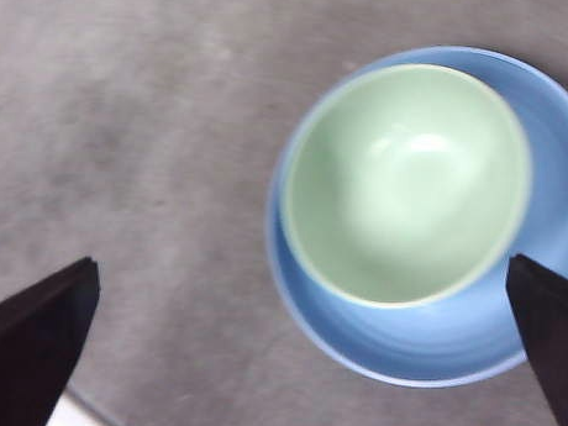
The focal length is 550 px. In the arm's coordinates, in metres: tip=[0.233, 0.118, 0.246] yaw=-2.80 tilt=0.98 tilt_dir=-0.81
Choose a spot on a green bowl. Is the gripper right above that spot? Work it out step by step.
Green bowl: at (406, 175)
Spot straight below the gripper: (512, 366)
Offset right in the picture: about -0.049 m
Offset up in the picture: about 0.119 m
Picture right, in the arm's axes = (cos(yaw), sin(yaw)) = (cos(-2.80), sin(-2.80)) = (-0.942, -0.335)
Picture up, in the arm's axes = (-sin(yaw), cos(yaw)) = (0.335, -0.942)
Move = offset right * picture right + offset up * picture up = -0.049 * (-0.942, -0.335) + 0.119 * (0.335, -0.942) = (0.086, -0.096) m
Goal = tip + move = (0.233, 0.118) + (0.086, -0.096) = (0.319, 0.022) m
Length of the move = sqrt(0.086^2 + (-0.096)^2) = 0.129 m
Lined up (within 0.02 m)? 0.129 >= 0.02, so no
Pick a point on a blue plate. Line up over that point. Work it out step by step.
Blue plate: at (456, 340)
Spot straight below the gripper: (512, 366)
Offset right in the picture: about -0.030 m
Offset up in the picture: about 0.016 m
Picture right, in the arm's axes = (cos(yaw), sin(yaw)) = (cos(-2.80), sin(-2.80)) = (-0.942, -0.335)
Picture up, in the arm's axes = (-sin(yaw), cos(yaw)) = (0.335, -0.942)
Move = offset right * picture right + offset up * picture up = -0.030 * (-0.942, -0.335) + 0.016 * (0.335, -0.942) = (0.034, -0.005) m
Goal = tip + move = (0.233, 0.118) + (0.034, -0.005) = (0.267, 0.113) m
Length of the move = sqrt(0.034^2 + (-0.005)^2) = 0.034 m
Lined up before moving (within 0.02 m)? 0.034 >= 0.02, so no
